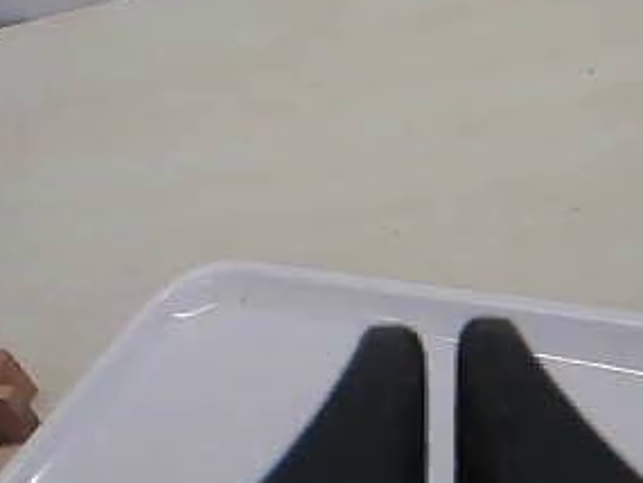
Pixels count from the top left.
1. Which is at less depth: point column 145, row 177 or point column 560, row 220? Reply in plain English.
Looking at point column 145, row 177 and point column 560, row 220, what sits nearer the lens is point column 560, row 220.
2. Estimate depth: point column 145, row 14. Reply in plain English.
The distance between the lens and point column 145, row 14 is 713 millimetres.
3. Point column 262, row 332 and point column 150, row 75: which of them is farther from the lens? Reply in plain English.
From the camera's viewpoint, the farther of point column 262, row 332 and point column 150, row 75 is point column 150, row 75.
4. What's the as-the-crow-flies distance from the tray at column 199, row 396 to point column 150, row 75? Reply in plain English.
A straight line from the tray at column 199, row 396 to point column 150, row 75 would be 279 millimetres long.
5. What's the z-distance of the tray at column 199, row 396 from the camera? Reply in plain English.
In camera coordinates, the tray at column 199, row 396 has a depth of 420 millimetres.
6. Guess how far point column 305, row 229 is from the lens. Reply in plain English.
The distance between the lens and point column 305, row 229 is 479 millimetres.
7. What's the range from the camera to point column 486, row 170? Reply in plain English.
Looking through the camera, point column 486, row 170 is about 464 millimetres away.
